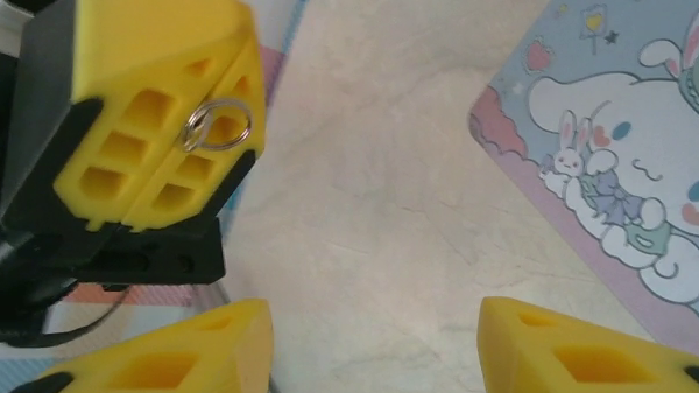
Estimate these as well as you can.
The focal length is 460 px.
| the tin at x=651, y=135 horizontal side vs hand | Right. |
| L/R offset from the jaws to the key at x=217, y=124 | Left: 40 mm. |
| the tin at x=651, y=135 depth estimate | 166 mm. |
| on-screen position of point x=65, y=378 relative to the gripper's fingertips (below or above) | Below. |
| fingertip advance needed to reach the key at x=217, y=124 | 40 mm. |
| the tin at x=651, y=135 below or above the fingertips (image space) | Above. |
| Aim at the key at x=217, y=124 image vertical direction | Up. |
